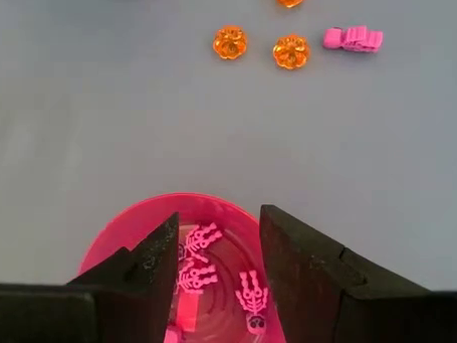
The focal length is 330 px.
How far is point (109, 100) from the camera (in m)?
0.239
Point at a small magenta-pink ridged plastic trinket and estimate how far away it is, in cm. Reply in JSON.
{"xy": [358, 39], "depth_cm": 20.7}
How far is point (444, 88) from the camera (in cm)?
20.9
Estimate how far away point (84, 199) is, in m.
0.228
